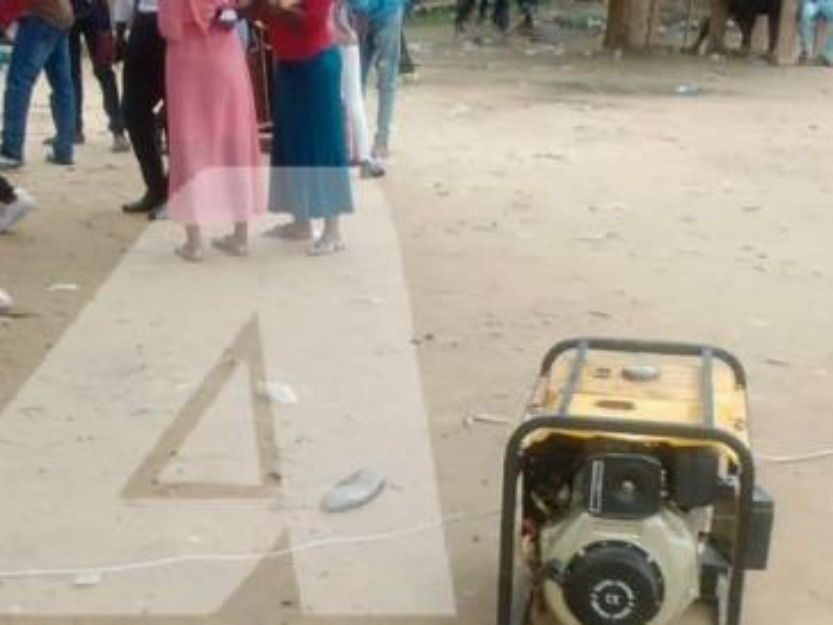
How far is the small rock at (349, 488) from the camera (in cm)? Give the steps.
Opposite edges: (321, 511), (381, 475)
Actual size ≈ 19.3 cm
Apparent size = √((381 - 321)² + (511 - 475)²) = 70 px
Focal length ≈ 1430 px
Distance from the camera = focal length · actual size / apparent size = 1430 · 19.3 / 70 = 394.3 cm
